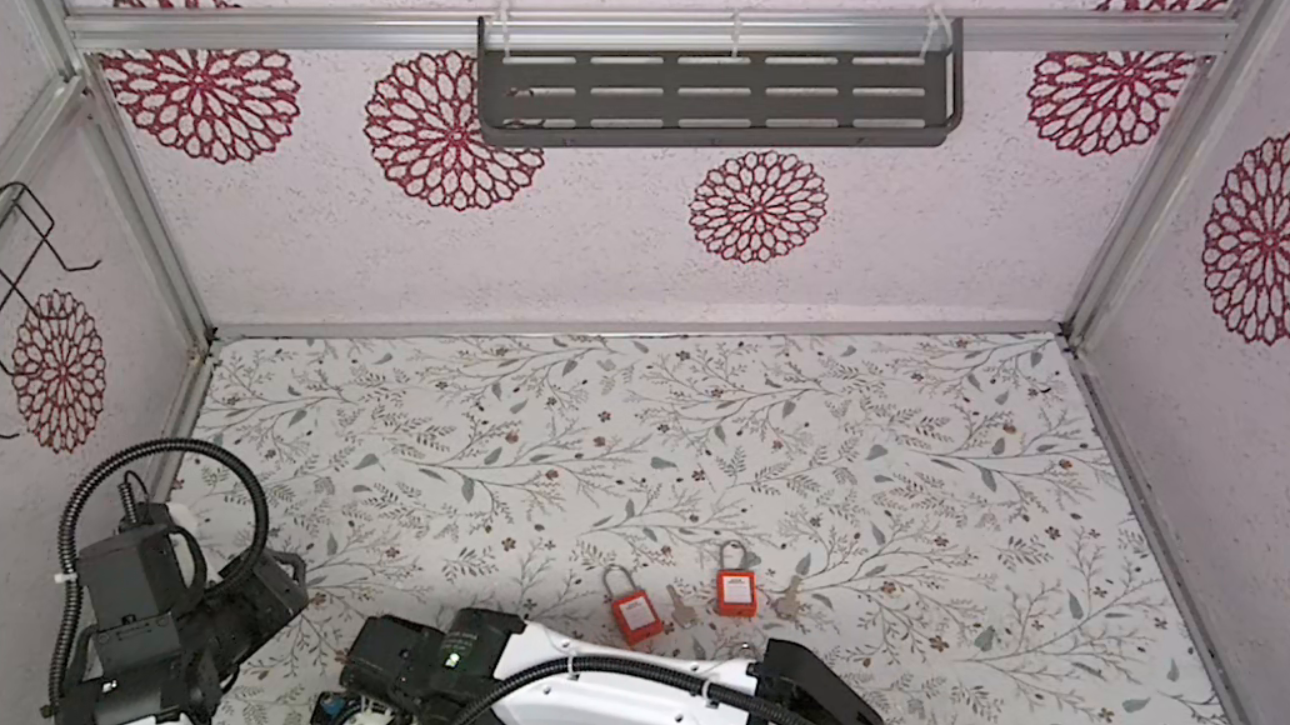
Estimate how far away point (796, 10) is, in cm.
94.0
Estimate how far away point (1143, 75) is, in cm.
101.1
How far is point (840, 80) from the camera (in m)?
0.950
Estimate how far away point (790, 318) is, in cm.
128.3
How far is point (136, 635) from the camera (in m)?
0.610
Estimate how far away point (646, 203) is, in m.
1.138
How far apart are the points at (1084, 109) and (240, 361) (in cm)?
105.6
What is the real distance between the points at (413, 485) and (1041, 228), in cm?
84.0
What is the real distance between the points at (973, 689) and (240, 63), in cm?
99.1
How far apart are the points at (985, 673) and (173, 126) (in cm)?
104.7
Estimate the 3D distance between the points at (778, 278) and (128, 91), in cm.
79.7
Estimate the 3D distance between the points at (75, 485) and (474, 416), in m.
0.574
